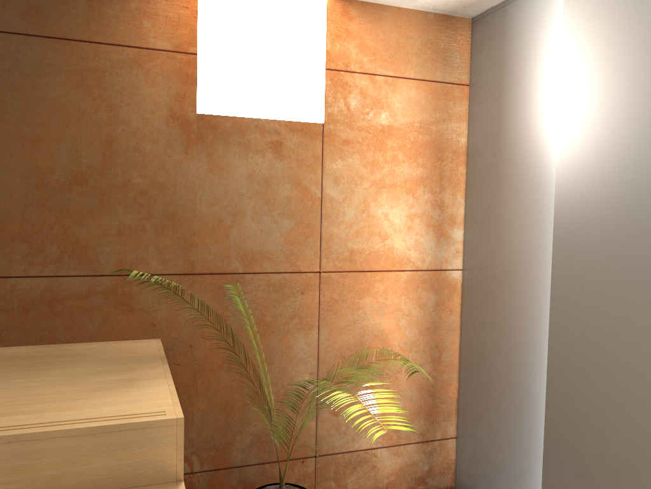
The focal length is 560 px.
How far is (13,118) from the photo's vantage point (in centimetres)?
226

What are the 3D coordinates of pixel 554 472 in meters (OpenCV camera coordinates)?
(0.89, 0.89, 2.20)

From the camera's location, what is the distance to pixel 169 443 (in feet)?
5.10

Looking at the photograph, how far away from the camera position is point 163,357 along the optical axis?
2.19 m

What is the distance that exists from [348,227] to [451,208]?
59 cm

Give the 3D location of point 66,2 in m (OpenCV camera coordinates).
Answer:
(-1.05, -0.98, 2.30)

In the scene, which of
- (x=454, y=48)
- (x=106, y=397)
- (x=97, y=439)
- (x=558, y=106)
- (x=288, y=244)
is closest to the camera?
(x=97, y=439)

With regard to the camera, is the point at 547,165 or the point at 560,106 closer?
the point at 560,106

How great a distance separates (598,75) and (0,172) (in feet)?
7.58

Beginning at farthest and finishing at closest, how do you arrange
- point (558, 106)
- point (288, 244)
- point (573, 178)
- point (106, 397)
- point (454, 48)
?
point (454, 48), point (288, 244), point (558, 106), point (573, 178), point (106, 397)

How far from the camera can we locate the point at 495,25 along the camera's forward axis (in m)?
2.75

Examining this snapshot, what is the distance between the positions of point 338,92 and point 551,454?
6.01 feet

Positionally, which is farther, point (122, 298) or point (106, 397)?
point (122, 298)

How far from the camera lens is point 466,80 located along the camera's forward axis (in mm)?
2955

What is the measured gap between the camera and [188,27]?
2463 mm

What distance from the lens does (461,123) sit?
296cm

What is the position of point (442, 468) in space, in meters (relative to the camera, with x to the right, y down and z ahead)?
(0.64, 1.21, 3.05)

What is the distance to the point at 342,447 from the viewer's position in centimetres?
284

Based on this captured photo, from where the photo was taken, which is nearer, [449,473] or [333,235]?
[333,235]

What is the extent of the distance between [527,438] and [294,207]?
1489 millimetres

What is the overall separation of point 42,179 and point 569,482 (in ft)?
7.84

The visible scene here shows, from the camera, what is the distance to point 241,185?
102 inches

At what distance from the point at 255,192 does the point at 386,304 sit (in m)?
0.88
